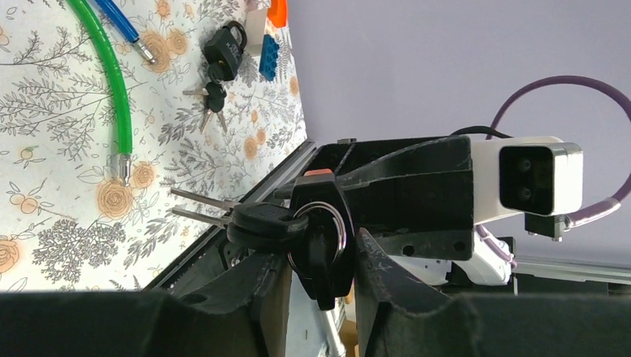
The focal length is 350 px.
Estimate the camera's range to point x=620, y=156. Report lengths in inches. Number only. 25.0
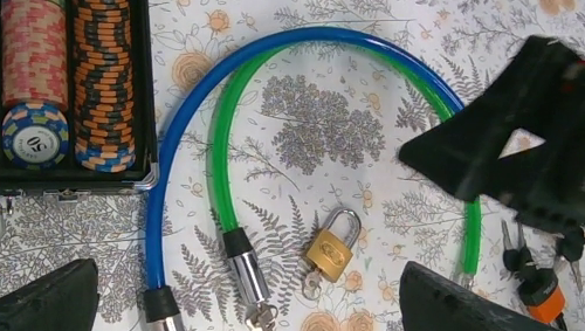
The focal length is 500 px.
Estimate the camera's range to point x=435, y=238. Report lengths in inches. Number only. 19.6
